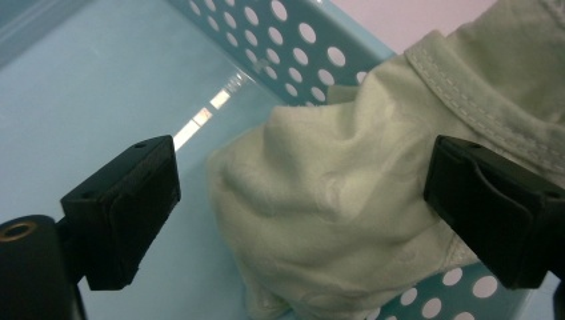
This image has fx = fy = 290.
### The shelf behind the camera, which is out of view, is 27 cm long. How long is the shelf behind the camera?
The shelf is 27 cm long.

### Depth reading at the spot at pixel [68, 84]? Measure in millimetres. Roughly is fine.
180

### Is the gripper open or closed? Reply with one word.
Open

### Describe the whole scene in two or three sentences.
The view looks down into a light blue plastic basket whose side is dotted with round holes. A crumpled, pale greenish fabric item with a stitched seam lies against that side and extends past the right edge of the view. Two dark gripper fingers come in from the left and right, and a bright reflection shows on the smooth blue surface.

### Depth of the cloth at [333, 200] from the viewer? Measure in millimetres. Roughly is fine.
89

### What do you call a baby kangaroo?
A joey

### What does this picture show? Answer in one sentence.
A gripper with two black fingers is positioned over a pale green piece of fabric in a light blue basket with round holes in its side.

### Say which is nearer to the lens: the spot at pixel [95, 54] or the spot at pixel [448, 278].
spot at pixel [448, 278]

